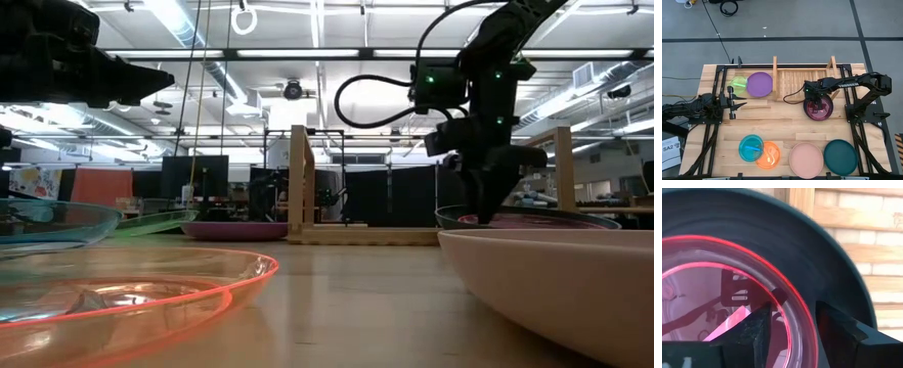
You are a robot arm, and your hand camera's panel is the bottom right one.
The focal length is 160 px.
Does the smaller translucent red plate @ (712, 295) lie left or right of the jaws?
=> left
